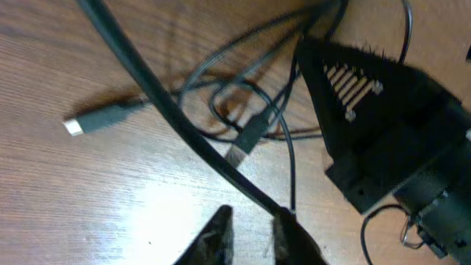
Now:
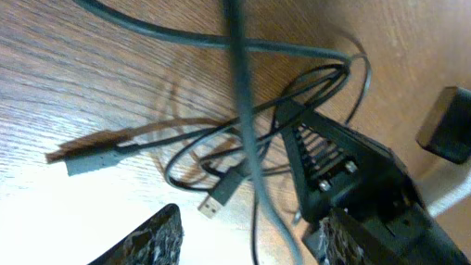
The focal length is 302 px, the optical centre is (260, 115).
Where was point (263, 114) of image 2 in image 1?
[281, 60]
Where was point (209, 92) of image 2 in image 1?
[213, 34]
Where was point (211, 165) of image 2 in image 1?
[231, 117]
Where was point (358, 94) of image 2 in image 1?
[402, 43]
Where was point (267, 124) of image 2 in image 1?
[287, 72]
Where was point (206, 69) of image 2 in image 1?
[203, 8]
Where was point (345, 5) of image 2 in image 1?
out of view
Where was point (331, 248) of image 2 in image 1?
on the gripper
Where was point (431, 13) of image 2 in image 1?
out of view
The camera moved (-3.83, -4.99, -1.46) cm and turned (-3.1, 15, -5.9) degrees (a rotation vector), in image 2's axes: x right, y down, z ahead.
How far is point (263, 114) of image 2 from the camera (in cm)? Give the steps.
Match in image 1: (281, 60)
Lens distortion: small
With the camera's turn undone = (281, 60) rotated by (3.1, -15, 5.9) degrees = (208, 40)
Parallax in y = 40 - 114 = -74 px
Pixels from centre = 40 - 115 = -75 px
Depth = (focal length · move down - pixels from centre · move ahead) / parallax = (302 · (-4.99) - (-75) · (-1.46)) / (-74) = (-1506.98 - 109.5) / (-74) = -1616.48 / (-74) = 21.8 cm
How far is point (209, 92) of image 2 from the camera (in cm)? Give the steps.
Match in image 1: (213, 34)
Lens distortion: small
With the camera's turn undone = (213, 34) rotated by (3.1, -15, 5.9) degrees = (136, 0)
Parallax in y = 0 - 92 = -92 px
Pixels from centre = 0 - 115 = -115 px
Depth = (focal length · move down - pixels from centre · move ahead) / parallax = (302 · (-4.99) - (-115) · (-1.46)) / (-92) = (-1506.98 - 167.9) / (-92) = -1674.88 / (-92) = 18.2 cm
